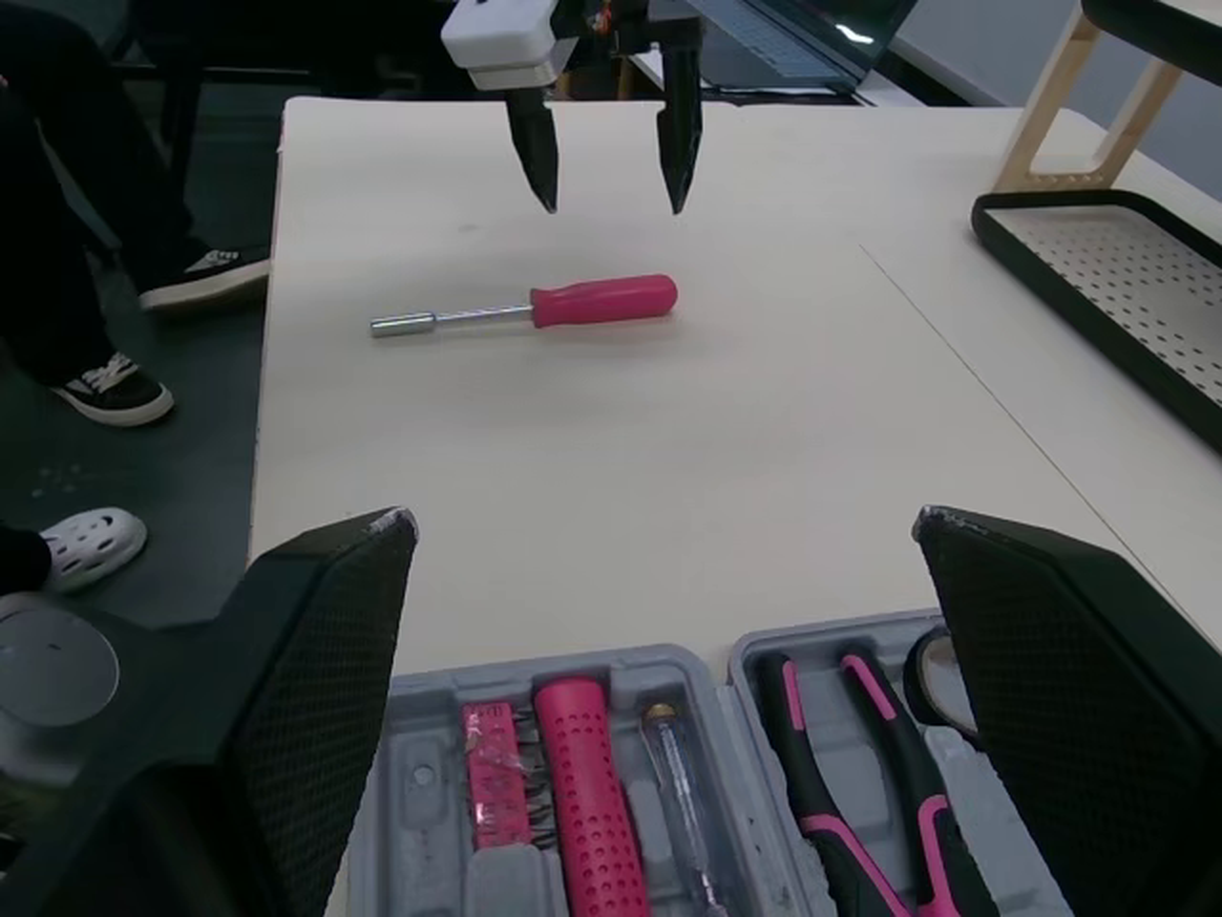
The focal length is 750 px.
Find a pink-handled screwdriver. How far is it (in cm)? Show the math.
Pixel: (631, 297)
Edges: (370, 326), (676, 293)
Size in the image = sqrt((676 - 370)**2 + (326 - 293)**2) = 308 px
Physical size ~ 17.1 cm
Distance from the camera = focal length * physical size / size in the image = 750 * 17.1 / 308 = 41.6 cm
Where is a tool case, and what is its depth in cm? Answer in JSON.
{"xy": [1054, 621], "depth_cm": 7.2}
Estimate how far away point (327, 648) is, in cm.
7.2
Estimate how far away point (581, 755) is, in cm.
23.6
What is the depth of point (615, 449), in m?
0.358
